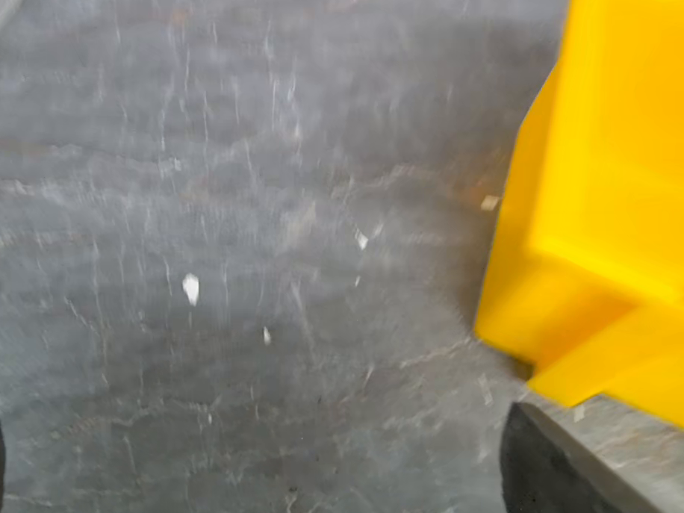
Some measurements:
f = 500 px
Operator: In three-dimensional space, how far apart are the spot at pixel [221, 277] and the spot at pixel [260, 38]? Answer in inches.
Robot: About 5.5 inches.
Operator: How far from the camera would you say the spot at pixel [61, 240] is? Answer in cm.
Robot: I'd estimate 20.3 centimetres.
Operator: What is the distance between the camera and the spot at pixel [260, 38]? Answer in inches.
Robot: 10.6 inches from the camera.
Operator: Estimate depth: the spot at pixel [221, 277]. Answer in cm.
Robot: About 20.5 centimetres.
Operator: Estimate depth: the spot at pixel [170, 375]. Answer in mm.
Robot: Its depth is about 187 millimetres.
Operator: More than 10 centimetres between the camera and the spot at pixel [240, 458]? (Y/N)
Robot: Y
